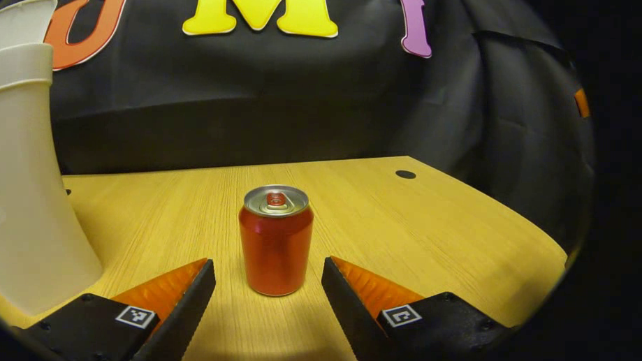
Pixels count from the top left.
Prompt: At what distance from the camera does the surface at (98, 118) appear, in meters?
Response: 0.30 meters

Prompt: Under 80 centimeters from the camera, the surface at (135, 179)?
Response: yes

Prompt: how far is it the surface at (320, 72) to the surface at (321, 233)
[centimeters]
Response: 39 centimeters

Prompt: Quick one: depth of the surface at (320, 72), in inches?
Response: 18 inches

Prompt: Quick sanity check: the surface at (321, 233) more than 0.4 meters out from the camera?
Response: no

